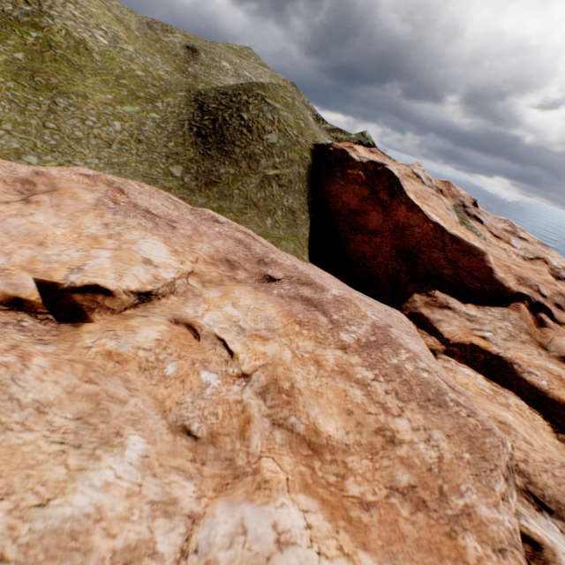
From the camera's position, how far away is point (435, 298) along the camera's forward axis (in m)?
24.9

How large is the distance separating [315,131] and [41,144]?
2774cm

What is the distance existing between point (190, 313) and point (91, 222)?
8.77 meters

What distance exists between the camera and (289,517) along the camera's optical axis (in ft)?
29.1

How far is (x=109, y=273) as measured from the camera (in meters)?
13.8

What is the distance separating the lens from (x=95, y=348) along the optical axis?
1158 cm

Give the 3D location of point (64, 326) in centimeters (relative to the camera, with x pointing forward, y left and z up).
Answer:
(1219, 943, -189)

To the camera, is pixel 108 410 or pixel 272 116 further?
pixel 272 116

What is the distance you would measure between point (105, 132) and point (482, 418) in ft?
113

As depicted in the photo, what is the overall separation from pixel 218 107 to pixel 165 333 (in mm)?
28402

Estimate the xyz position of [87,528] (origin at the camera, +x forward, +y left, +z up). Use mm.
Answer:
(7422, 5114, -6459)

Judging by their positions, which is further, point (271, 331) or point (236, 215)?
point (236, 215)

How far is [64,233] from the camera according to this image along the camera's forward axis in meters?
15.6

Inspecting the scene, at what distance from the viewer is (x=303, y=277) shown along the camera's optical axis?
1859cm

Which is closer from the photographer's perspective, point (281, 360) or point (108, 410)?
point (108, 410)

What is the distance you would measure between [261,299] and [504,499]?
13.3 m

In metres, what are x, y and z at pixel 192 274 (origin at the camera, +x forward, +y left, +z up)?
(16.75, 5.37, 0.44)

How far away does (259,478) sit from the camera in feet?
31.4

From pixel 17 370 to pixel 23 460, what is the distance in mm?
3022

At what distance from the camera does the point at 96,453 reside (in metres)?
8.77

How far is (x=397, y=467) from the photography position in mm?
10539

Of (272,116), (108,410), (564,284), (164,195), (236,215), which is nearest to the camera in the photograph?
(108,410)

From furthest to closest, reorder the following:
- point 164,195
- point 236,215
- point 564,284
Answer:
point 564,284 → point 236,215 → point 164,195
